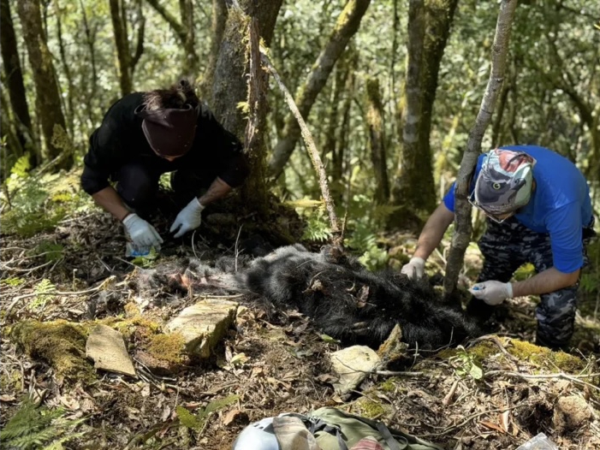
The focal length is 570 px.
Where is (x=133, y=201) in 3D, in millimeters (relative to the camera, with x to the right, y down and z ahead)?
(-1211, -171, 4165)

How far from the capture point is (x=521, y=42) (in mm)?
7689

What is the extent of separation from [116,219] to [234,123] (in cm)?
119

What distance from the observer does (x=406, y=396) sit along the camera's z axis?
9.37ft

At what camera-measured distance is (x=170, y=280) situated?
11.7ft

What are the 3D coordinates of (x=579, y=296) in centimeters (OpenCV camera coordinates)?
(295, 75, 605)

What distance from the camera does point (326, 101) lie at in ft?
33.7

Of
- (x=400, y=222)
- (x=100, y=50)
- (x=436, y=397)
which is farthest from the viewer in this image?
(x=100, y=50)

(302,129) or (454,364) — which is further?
(302,129)

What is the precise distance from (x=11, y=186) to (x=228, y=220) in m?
2.34

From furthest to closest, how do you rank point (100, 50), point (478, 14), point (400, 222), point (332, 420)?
point (100, 50), point (478, 14), point (400, 222), point (332, 420)

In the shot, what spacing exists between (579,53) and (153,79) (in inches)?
322

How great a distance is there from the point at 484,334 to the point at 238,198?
208 cm

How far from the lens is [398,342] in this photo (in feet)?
10.2

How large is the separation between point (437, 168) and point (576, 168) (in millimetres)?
5220

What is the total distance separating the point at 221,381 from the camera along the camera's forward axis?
113 inches

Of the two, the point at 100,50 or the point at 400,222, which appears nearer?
the point at 400,222

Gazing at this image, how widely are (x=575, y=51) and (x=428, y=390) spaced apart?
332 inches

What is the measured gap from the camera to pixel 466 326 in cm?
351

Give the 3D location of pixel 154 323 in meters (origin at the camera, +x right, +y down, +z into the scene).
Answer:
(-0.77, 0.52, 3.05)

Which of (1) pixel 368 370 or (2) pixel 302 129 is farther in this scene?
(2) pixel 302 129

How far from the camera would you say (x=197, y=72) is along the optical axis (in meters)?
8.12

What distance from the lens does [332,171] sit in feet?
30.3
